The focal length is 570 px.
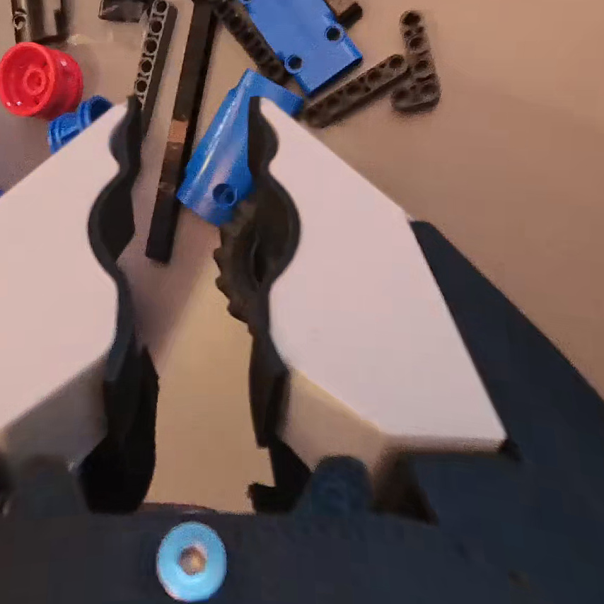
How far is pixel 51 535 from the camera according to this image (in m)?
0.054

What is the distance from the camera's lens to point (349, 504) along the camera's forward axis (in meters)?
0.064

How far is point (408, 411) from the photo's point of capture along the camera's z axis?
73 mm

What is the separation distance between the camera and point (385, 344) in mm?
80

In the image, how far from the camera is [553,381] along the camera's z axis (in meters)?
0.079

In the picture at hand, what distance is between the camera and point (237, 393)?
22.8cm

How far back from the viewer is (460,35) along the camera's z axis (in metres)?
0.185

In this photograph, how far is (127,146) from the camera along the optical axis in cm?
11.0

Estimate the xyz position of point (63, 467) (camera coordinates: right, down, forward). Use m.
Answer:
(-0.025, 0.017, 0.061)

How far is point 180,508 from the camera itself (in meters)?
0.241

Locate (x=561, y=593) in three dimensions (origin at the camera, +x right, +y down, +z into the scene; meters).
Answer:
(0.021, 0.024, 0.063)
